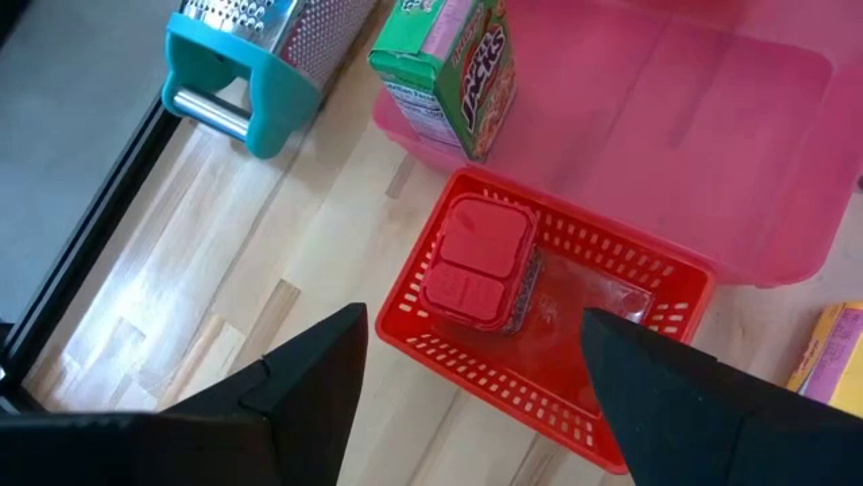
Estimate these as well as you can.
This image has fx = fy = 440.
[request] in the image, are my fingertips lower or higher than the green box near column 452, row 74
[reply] The fingertips are lower in the image.
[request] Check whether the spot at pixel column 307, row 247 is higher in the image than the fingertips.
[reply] Yes.
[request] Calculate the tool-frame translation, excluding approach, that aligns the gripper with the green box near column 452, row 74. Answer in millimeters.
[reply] The in-plane displacement from the gripper axis to the green box near column 452, row 74 amounts to 2 mm to the left and 62 mm up.
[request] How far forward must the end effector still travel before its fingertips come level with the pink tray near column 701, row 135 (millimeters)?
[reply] About 199 mm along the axis.
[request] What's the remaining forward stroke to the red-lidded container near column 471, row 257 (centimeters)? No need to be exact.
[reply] Close to 11 cm.
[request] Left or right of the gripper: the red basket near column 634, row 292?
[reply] Hmm, right.
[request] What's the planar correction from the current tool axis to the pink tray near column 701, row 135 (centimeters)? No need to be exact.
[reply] Move 17 cm to the right and 3 cm up.
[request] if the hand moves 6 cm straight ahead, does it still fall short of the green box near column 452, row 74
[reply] yes
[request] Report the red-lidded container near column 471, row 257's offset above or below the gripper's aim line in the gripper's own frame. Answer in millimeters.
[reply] Go 25 mm down.
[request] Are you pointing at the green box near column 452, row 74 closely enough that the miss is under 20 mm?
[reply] no
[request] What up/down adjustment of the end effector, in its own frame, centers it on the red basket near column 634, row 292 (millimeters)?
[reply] The gripper should go 64 mm down.
